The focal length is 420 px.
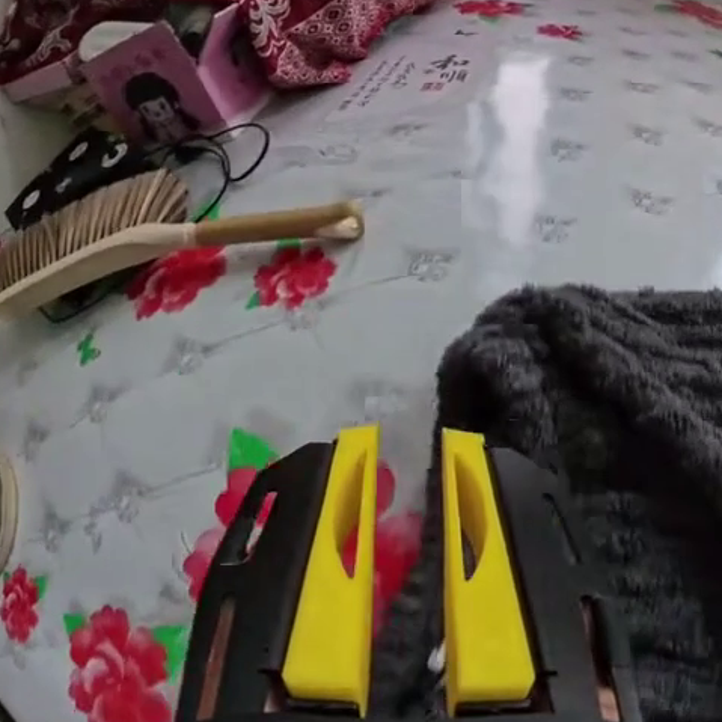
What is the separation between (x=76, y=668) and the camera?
29.8cm

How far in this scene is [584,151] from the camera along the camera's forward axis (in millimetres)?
447

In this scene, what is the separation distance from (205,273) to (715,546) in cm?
54.4

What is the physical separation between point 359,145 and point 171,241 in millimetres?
268

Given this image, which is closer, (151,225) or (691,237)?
(691,237)

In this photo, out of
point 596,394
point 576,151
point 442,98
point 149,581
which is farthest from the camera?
point 442,98

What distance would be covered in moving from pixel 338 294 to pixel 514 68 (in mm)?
523

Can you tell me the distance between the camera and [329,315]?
401 mm

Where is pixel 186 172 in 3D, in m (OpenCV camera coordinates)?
(-0.283, -0.306, 0.633)

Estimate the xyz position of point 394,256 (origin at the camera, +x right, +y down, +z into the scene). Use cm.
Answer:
(3.1, -10.4, 41.9)

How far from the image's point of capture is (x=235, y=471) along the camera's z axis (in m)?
0.35

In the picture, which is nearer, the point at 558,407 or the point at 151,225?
the point at 558,407

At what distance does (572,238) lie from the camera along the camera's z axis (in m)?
0.38

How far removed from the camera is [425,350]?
0.36m

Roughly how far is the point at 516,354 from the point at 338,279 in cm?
21.6

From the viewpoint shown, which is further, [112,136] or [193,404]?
[112,136]

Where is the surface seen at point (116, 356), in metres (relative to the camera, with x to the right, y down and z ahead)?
(-0.289, -0.014, 0.465)

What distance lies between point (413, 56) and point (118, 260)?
0.60m

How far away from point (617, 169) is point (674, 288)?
0.18 metres

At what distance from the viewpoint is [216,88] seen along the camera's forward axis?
579 mm

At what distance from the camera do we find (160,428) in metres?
0.40

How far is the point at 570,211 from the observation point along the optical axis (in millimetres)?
400

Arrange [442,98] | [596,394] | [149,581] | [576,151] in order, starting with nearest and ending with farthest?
[596,394], [149,581], [576,151], [442,98]
